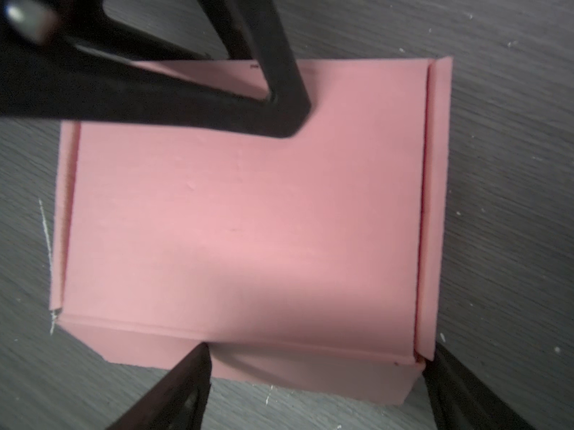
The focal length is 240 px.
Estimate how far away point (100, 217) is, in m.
0.09
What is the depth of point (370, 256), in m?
0.08
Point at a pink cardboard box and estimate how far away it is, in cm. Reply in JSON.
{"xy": [264, 247], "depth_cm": 8.3}
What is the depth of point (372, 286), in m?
0.08
